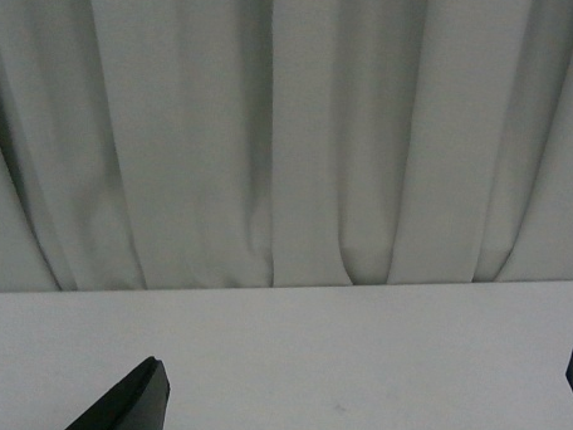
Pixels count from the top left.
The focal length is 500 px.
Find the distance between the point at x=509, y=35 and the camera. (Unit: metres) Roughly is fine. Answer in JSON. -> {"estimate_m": 0.40}
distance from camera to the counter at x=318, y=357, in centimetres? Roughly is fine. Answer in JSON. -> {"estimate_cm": 47}
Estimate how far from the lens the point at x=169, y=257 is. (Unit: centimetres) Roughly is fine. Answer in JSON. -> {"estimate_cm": 55}
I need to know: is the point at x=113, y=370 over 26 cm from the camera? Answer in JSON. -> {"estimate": true}
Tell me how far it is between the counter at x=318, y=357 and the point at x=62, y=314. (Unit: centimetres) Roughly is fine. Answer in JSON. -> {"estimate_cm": 29}
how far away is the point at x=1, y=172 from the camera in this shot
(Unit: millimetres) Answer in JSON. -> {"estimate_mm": 494}
